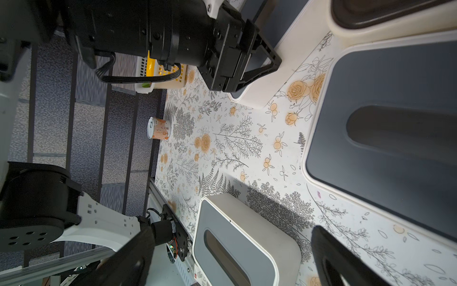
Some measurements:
<question>gripper aperture needed for the can at <159, 129> in cm?</question>
<answer>8.7 centimetres</answer>
<question>Tell me the distance from the viewpoint to the can at <159, 129>. [cm]</question>
<answer>57.4 centimetres</answer>
